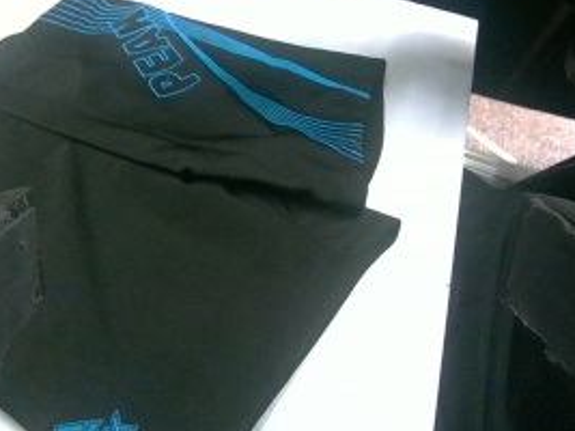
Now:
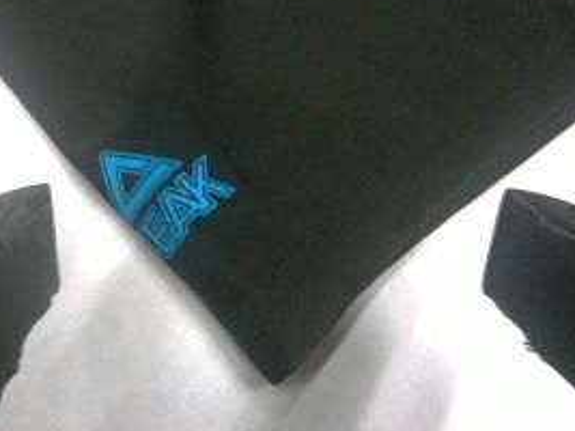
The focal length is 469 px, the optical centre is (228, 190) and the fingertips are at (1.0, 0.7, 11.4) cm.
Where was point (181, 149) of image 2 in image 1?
[103, 410]
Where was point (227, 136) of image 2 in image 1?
[129, 392]
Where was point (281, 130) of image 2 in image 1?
[161, 377]
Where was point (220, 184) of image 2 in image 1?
[129, 425]
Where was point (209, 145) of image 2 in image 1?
[119, 402]
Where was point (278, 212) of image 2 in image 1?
out of view
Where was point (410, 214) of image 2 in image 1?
[246, 408]
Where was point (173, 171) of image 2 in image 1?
[99, 427]
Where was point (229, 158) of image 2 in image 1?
[132, 406]
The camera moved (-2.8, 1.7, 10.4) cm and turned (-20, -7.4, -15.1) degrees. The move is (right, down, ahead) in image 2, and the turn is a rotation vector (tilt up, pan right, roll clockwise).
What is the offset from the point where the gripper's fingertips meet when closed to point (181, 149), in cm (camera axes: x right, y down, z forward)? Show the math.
In image 1: (103, 410)
Lens distortion: small
With the camera's turn undone = (103, 410) rotated by (20, 7.4, 15.1) degrees = (147, 203)
Disparity in y = 203 - 149 = 54 px
Pixels from centre = 203 - 190 = 13 px
Depth = (focal length * move down - pixels from centre * move ahead) / disparity = (469 * 1.7 - 13 * 10.4) / 54 = (797.3 - 135.2) / 54 = 662.1 / 54 = 12.3 cm
Right of the camera = (x - centre x) * depth / focal length = (181 - 228) * 12.3 / 469 = -1.2 cm
Down from the camera = (y - centre y) * depth / focal length = (149 - 190) * 12.3 / 469 = -1.1 cm
From the fingertips = (right, down, depth) - fingertips = (-1.2, -1.1, 12.3) - (1.0, 0.7, 11.4) = (-2.2, -1.8, 0.9) cm
Is that point where the fingertips would close? maybe
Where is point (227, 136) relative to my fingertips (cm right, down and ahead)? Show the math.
In image 1: (129, 392)
Lens distortion: small
With the camera's turn undone = (129, 392) rotated by (20, 7.4, 15.1) degrees = (172, 195)
Disparity in y = 195 - 136 = 59 px
Pixels from centre = 195 - 190 = 5 px
Depth = (focal length * move down - pixels from centre * move ahead) / disparity = (469 * 1.7 - 5 * 10.4) / 59 = (797.3 - 52) / 59 = 745.3 / 59 = 12.6 cm
Right of the camera = (x - centre x) * depth / focal length = (227 - 228) * 12.6 / 469 = 0.0 cm
Down from the camera = (y - centre y) * depth / focal length = (136 - 190) * 12.6 / 469 = -1.5 cm
From the fingertips = (right, down, depth) - fingertips = (0.0, -1.5, 12.6) - (1.0, 0.7, 11.4) = (-1.0, -2.2, 1.2) cm
Is that point where the fingertips would close? no
